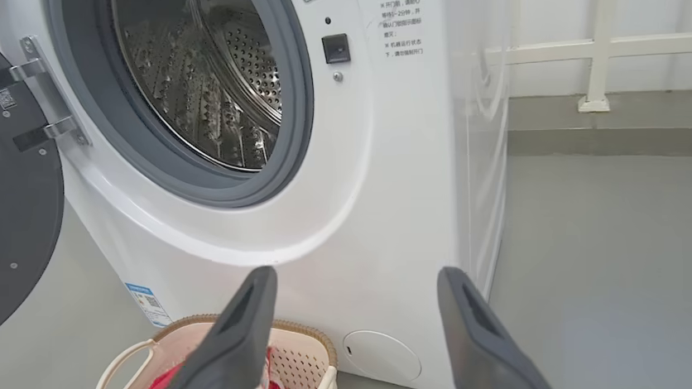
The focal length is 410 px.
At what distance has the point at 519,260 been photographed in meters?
0.692

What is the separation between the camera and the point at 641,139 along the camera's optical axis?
0.855m

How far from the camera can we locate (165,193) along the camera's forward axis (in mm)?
519

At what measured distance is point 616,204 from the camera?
2.508 ft

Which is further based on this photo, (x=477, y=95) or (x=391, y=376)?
(x=391, y=376)

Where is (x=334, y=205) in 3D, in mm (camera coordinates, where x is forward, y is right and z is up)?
(411, -11, -12)

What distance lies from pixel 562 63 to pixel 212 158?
0.845m

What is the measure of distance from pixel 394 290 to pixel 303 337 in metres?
0.143

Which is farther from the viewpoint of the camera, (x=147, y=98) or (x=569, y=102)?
(x=569, y=102)

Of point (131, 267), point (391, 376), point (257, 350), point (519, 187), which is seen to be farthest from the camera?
point (519, 187)

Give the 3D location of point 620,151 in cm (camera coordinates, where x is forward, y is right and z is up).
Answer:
(88.0, 60.1, 9.3)

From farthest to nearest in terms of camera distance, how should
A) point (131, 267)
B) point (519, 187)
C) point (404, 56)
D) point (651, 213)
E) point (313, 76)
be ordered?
point (519, 187)
point (651, 213)
point (131, 267)
point (313, 76)
point (404, 56)

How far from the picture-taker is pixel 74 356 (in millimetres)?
704

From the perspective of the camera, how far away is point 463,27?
309 mm

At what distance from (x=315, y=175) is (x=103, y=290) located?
71.0cm

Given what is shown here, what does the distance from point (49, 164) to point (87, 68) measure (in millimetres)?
131

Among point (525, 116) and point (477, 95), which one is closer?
point (477, 95)

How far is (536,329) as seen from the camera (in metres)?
0.574

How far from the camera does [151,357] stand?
528mm

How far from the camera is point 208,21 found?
68.8 centimetres

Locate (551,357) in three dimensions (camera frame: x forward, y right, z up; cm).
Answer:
(53.3, 27.8, -22.0)

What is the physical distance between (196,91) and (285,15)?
0.370m

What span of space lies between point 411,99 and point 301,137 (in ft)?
0.402
